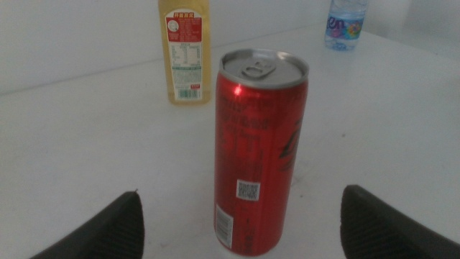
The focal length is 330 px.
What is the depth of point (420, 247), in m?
0.076
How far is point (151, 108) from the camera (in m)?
0.456
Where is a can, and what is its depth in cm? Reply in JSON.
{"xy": [259, 155], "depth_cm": 19.7}
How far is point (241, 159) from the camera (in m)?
0.201
